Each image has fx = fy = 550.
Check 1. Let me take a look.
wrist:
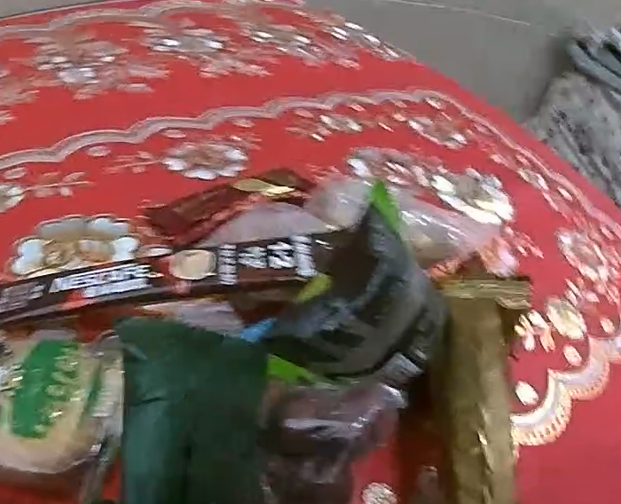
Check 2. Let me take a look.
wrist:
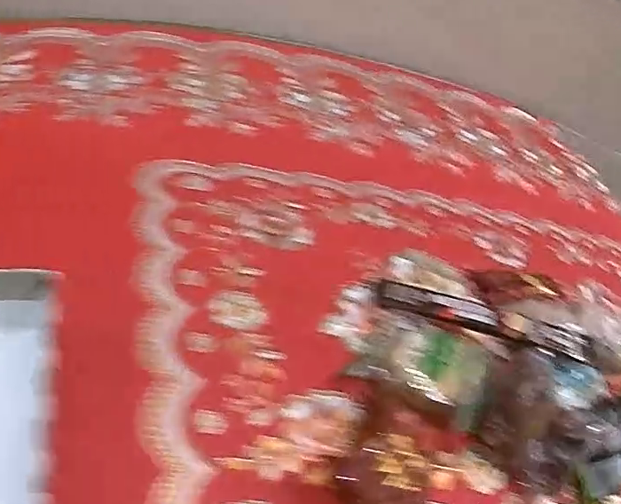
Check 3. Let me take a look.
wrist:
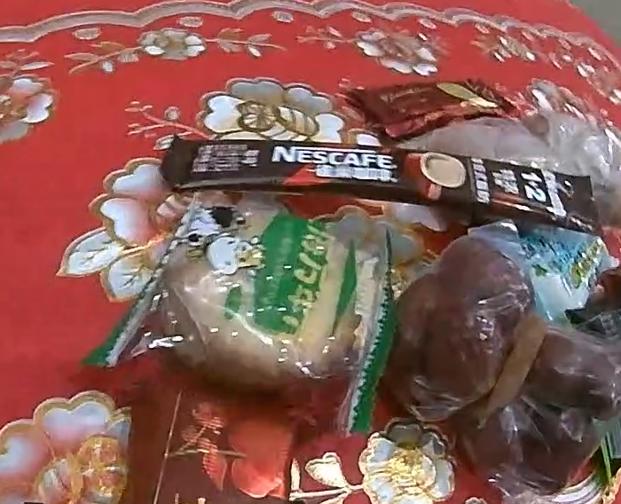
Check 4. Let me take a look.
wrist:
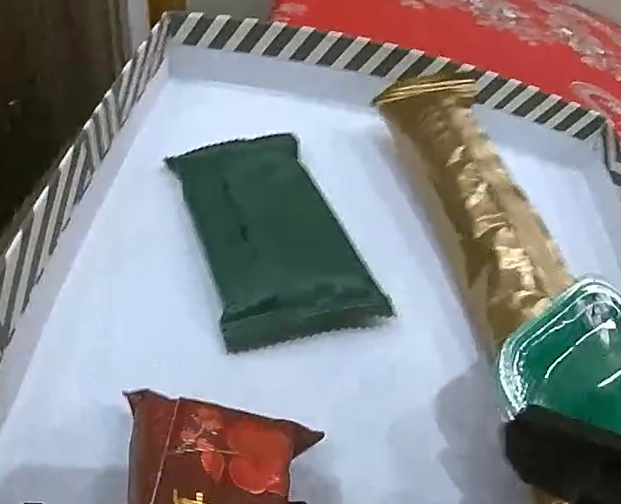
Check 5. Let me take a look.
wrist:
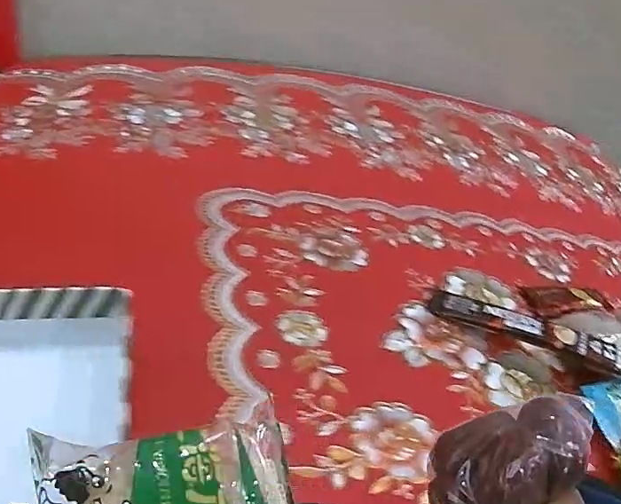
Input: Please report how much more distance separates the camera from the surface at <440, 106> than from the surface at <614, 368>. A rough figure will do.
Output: 0.39 m
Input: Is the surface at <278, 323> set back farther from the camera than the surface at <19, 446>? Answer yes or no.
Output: Yes
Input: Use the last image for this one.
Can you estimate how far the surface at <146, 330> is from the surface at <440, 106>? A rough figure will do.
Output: 0.54 m
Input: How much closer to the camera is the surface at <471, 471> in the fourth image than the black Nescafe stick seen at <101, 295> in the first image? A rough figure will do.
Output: 0.04 m
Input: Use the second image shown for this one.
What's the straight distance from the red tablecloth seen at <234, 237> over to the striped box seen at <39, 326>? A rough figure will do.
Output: 0.14 m
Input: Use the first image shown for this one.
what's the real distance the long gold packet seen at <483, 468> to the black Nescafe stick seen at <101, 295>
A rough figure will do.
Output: 0.14 m
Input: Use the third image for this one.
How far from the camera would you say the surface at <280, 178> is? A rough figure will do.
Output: 0.17 m
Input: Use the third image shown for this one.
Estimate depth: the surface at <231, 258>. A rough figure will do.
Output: 0.14 m
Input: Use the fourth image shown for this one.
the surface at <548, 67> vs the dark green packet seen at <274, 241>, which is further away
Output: The surface at <548, 67>
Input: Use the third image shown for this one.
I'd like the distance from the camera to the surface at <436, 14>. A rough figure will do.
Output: 0.33 m
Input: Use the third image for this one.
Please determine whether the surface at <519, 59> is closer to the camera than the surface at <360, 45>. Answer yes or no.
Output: No
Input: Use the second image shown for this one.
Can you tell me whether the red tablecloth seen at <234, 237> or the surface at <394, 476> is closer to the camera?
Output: The surface at <394, 476>
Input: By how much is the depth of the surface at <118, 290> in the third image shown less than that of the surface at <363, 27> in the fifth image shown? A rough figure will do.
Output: 0.52 m
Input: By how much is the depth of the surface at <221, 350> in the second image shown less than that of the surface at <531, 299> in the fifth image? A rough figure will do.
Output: 0.12 m
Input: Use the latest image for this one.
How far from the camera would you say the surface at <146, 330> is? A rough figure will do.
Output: 0.27 m
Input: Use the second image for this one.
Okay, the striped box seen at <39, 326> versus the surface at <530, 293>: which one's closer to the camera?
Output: The striped box seen at <39, 326>
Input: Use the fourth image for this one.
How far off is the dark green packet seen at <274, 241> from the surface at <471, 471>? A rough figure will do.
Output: 0.09 m
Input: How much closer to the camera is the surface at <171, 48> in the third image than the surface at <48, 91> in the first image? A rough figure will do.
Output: 0.12 m
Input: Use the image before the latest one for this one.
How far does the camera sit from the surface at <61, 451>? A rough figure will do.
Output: 0.12 m
